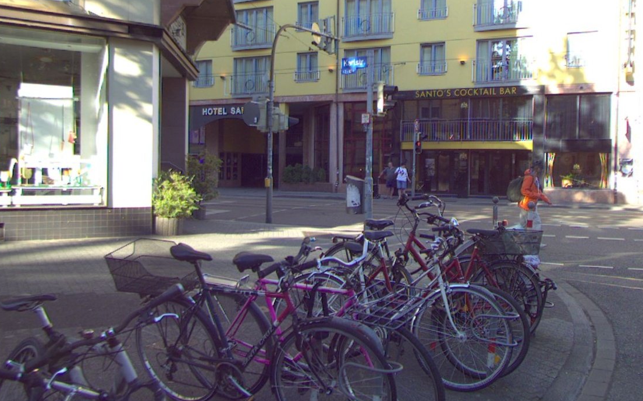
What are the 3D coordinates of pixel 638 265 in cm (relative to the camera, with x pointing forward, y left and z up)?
(901, -491, -96)

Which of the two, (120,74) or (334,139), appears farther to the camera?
(334,139)

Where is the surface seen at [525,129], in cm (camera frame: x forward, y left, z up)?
(2775, -980, 329)

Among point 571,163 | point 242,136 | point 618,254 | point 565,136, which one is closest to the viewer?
point 618,254

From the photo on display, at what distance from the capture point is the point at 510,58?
27.1 metres

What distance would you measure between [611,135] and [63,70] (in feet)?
75.8

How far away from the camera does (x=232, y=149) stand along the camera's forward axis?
3959 centimetres

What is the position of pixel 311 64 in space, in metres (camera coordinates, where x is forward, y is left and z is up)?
(32.10, 0.61, 7.33)

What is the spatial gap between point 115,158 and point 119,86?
3.82 ft

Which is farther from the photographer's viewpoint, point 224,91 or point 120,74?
point 224,91

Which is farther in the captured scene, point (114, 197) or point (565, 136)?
point (565, 136)

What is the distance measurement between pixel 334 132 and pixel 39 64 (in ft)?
65.0

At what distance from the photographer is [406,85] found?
29591 mm

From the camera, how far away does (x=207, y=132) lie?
3820 centimetres

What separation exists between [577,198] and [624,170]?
2268mm

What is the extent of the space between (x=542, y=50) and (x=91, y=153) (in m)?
23.1

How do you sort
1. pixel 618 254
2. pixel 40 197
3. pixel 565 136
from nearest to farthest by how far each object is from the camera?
pixel 40 197 → pixel 618 254 → pixel 565 136

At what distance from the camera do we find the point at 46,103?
378 inches

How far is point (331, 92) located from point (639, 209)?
16.2 m

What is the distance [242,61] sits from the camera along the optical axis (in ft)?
110

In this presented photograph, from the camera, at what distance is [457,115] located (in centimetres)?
2812

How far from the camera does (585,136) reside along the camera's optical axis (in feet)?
86.7

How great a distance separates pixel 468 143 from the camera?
2805 cm
